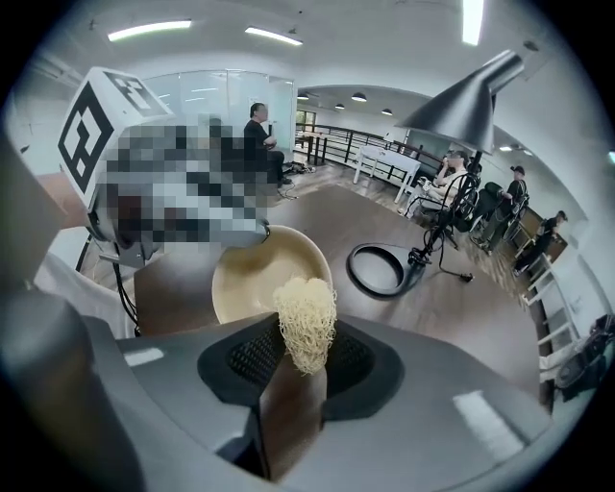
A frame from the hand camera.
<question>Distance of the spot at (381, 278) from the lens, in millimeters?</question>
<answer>290 millimeters</answer>
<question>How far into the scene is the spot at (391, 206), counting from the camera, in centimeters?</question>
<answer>219.5 centimeters</answer>
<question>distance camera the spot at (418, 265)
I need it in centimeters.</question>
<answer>30.1 centimeters</answer>
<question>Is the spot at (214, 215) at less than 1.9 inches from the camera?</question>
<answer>no</answer>
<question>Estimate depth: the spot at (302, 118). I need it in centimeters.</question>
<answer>394.9 centimeters</answer>
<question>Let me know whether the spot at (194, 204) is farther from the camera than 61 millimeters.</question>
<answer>yes</answer>
